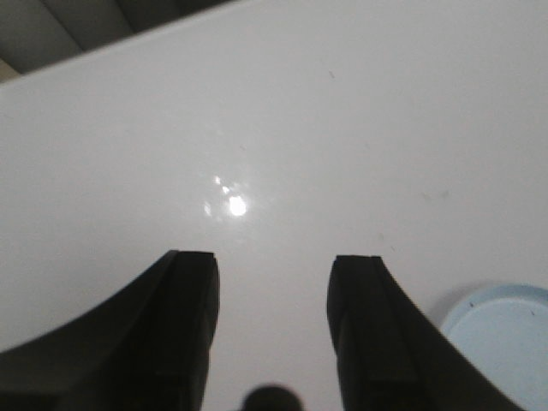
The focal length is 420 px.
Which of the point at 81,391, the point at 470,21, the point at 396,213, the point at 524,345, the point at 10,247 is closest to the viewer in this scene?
the point at 81,391

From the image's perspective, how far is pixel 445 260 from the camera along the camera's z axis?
1.552 ft

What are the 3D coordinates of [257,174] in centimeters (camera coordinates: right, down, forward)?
(-2.3, -1.6, 55.4)

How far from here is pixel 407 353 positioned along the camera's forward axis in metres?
0.078

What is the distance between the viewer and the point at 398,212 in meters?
0.505

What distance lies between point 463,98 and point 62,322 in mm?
578

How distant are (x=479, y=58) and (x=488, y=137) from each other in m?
0.124

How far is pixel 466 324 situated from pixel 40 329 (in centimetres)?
48.7

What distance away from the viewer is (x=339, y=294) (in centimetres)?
10.1

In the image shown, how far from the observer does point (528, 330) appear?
1.410 feet

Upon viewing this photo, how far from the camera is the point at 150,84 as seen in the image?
641 mm

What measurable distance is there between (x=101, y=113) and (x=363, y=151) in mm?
390

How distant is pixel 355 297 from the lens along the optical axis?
0.096 meters

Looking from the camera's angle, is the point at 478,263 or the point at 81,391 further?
the point at 478,263

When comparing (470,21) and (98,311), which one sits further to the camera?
(470,21)

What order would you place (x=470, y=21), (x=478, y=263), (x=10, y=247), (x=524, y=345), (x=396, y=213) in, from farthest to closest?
1. (x=470, y=21)
2. (x=10, y=247)
3. (x=396, y=213)
4. (x=478, y=263)
5. (x=524, y=345)

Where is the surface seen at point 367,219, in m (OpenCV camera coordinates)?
(0.112, 0.040, 0.506)

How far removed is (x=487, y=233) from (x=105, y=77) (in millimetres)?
579

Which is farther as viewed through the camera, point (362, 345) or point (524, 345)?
point (524, 345)

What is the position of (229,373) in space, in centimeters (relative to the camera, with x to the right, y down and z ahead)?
(-5.0, 20.4, 46.0)

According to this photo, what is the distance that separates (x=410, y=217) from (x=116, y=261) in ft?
1.200

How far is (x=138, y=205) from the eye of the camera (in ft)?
1.839

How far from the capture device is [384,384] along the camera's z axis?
7.2 centimetres
